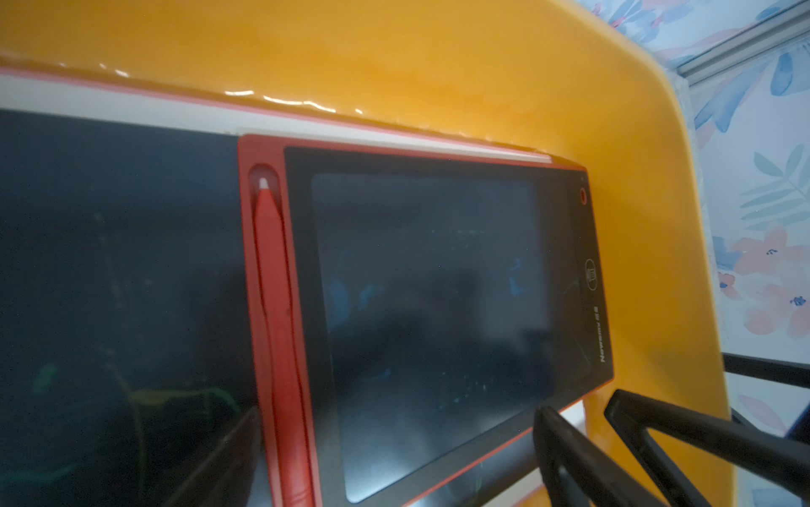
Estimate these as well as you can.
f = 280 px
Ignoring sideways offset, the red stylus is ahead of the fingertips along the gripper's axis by 24 mm.
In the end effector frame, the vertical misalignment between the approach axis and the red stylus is 37 mm up.
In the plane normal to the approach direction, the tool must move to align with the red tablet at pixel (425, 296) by 12 mm to the right and 15 mm up.
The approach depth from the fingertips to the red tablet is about 46 mm.
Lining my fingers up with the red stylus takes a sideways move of 44 mm to the left.
